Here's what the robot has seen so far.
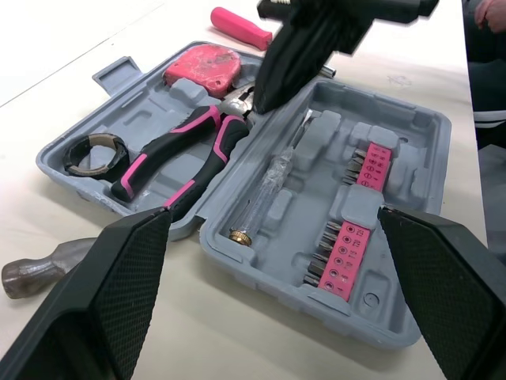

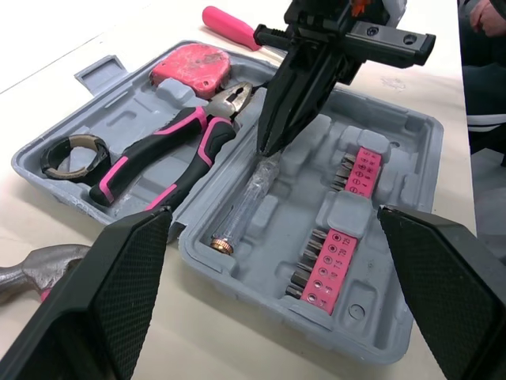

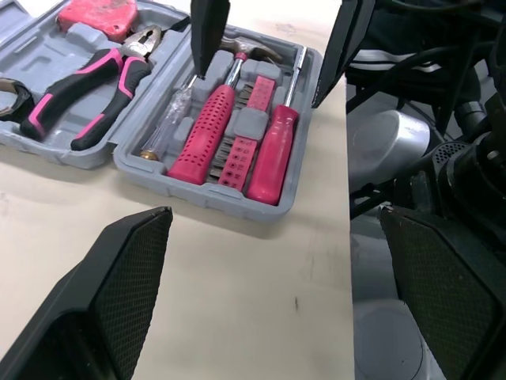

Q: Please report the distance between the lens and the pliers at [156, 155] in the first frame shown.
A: Roughly 208 mm.
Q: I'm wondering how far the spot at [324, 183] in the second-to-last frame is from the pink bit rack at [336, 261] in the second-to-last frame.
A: Roughly 62 mm.
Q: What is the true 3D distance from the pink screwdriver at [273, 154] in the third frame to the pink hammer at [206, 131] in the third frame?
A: Roughly 51 mm.
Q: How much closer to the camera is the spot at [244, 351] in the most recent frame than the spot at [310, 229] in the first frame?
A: 26 mm.
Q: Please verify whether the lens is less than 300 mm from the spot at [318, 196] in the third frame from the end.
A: Yep.
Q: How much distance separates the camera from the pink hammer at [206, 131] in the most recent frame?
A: Roughly 222 mm.
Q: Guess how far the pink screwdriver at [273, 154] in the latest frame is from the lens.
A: Roughly 211 mm.
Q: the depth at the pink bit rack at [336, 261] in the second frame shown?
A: Roughly 161 mm.
